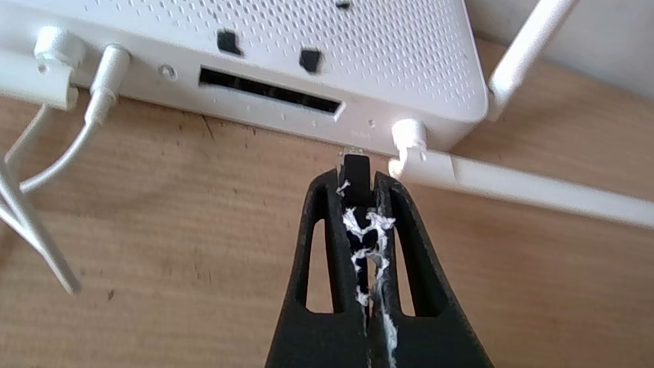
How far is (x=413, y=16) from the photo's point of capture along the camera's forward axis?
20.3 cm

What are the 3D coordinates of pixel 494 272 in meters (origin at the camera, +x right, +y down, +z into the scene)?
(0.075, 0.040, 0.191)

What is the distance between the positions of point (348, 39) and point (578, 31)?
0.207 meters

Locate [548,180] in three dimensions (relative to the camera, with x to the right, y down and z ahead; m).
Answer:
(0.106, -0.002, 0.205)

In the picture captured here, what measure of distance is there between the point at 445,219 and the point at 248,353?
0.107 meters

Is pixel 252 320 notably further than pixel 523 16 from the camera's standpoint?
No

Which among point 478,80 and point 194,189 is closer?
point 194,189

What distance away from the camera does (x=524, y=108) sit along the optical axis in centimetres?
26.1

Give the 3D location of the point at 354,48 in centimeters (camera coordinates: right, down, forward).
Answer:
(1.1, -5.6, 17.8)

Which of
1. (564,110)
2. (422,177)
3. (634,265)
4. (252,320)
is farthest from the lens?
(564,110)

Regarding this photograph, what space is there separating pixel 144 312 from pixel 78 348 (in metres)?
0.021

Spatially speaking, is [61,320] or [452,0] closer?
[61,320]

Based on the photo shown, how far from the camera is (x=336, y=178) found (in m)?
0.119

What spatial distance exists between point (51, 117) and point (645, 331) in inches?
10.74

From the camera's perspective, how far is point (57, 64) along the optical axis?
13.7 cm

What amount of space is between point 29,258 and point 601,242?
0.252 metres

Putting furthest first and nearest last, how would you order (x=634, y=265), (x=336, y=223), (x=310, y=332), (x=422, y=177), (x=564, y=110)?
(x=564, y=110), (x=634, y=265), (x=422, y=177), (x=336, y=223), (x=310, y=332)

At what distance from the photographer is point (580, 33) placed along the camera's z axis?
298 mm

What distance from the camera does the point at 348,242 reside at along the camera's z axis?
0.101m

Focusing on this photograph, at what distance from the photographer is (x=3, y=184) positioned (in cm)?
8.7

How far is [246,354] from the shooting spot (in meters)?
0.139

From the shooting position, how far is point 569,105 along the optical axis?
0.278m

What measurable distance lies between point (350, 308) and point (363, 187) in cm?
4.2
